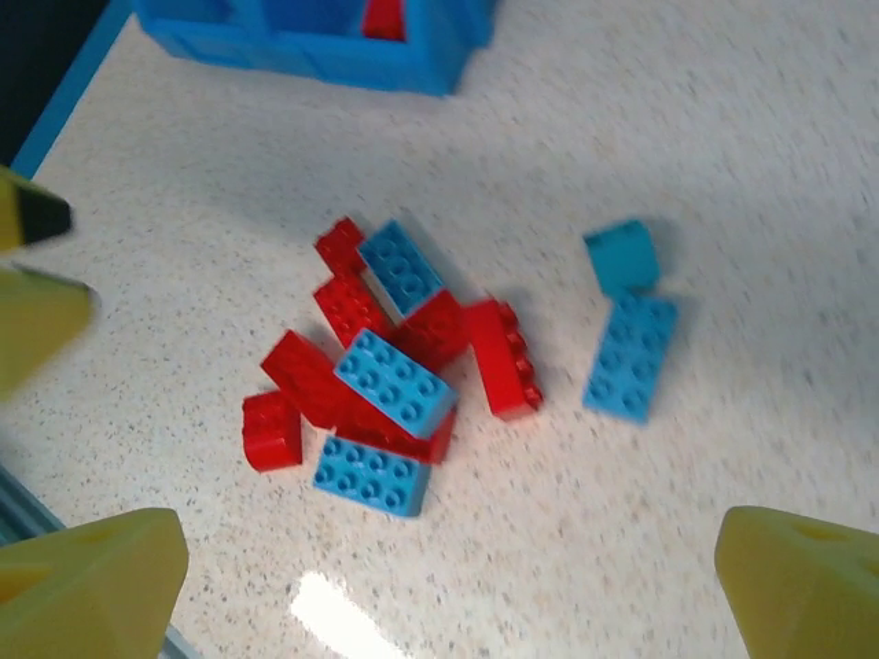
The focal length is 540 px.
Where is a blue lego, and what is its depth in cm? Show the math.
Location: (398, 385)
Edges: (377, 409), (412, 361)
Apparent size = sqrt((412 - 377)^2 + (409 - 361)^2) = 59 px
True size ≈ 3.2 cm
Distance = focal length * true size / apparent size = 540 * 3.2 / 59 = 29.3 cm
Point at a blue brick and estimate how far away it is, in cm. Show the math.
Location: (621, 385)
Edges: (613, 413), (648, 298)
Apparent size = sqrt((648 - 613)^2 + (413 - 298)^2) = 120 px
True size ≈ 6.3 cm
Distance = focal length * true size / apparent size = 540 * 6.3 / 120 = 28.4 cm
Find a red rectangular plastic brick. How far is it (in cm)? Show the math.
Location: (514, 394)
Edges: (485, 301), (520, 414)
Apparent size = sqrt((520 - 485)^2 + (414 - 301)^2) = 118 px
True size ≈ 6.4 cm
Distance = focal length * true size / apparent size = 540 * 6.4 / 118 = 29.3 cm
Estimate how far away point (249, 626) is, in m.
0.32
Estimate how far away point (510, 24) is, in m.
0.39
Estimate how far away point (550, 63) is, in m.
0.37
